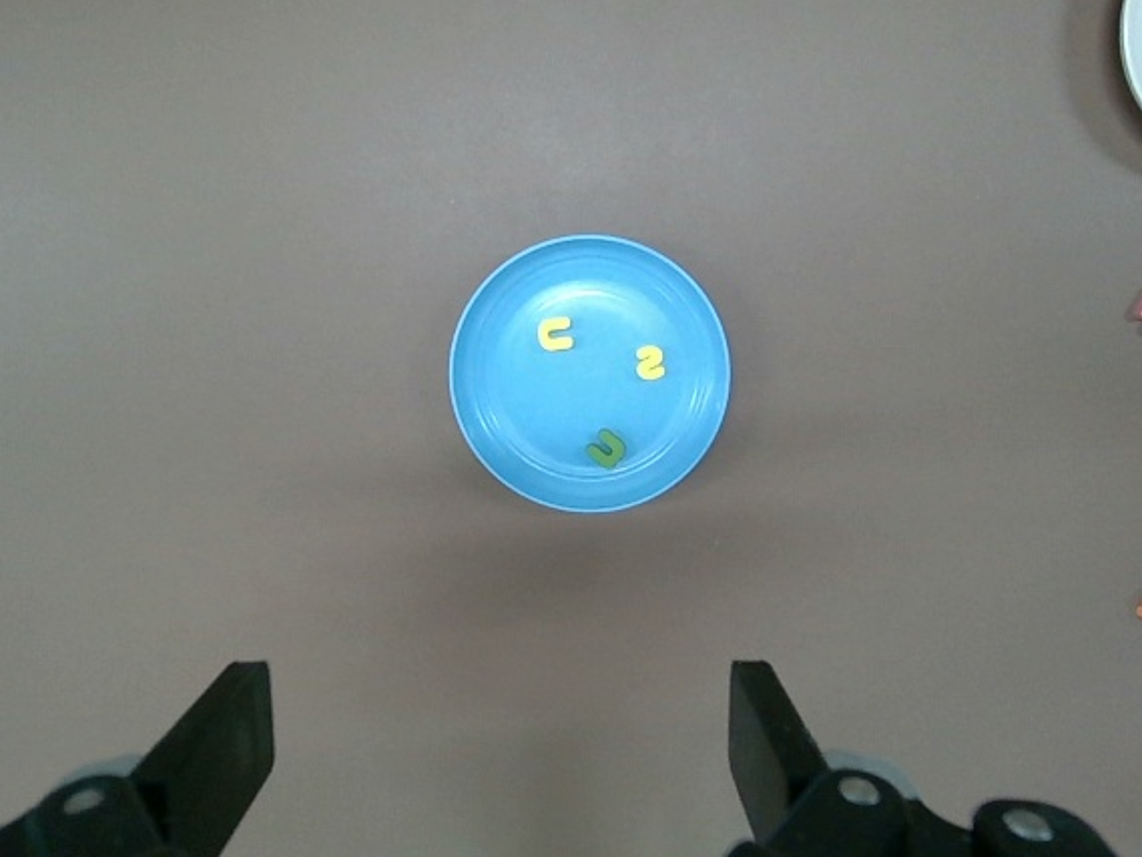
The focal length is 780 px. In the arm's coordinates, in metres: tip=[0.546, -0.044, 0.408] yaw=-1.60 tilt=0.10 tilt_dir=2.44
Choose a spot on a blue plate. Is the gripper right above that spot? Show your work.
Blue plate: at (589, 370)
Spot straight below the gripper: (573, 376)
Offset right in the picture: about 0.012 m
Offset up in the picture: about 0.004 m
Picture right, in the arm's axes = (cos(yaw), sin(yaw)) = (cos(-1.60), sin(-1.60)) = (-0.029, -1.000)
Picture up, in the arm's axes = (-sin(yaw), cos(yaw)) = (1.000, -0.029)
Move = offset right * picture right + offset up * picture up = 0.012 * (-0.029, -1.000) + 0.004 * (1.000, -0.029) = (0.004, -0.012) m
Target = tip + move = (0.546, -0.044) + (0.004, -0.012) = (0.550, -0.056) m
Distance to move = sqrt(0.004^2 + (-0.012)^2) = 0.013 m
Lined up (within 0.02 m)? 0.013 < 0.02, so yes
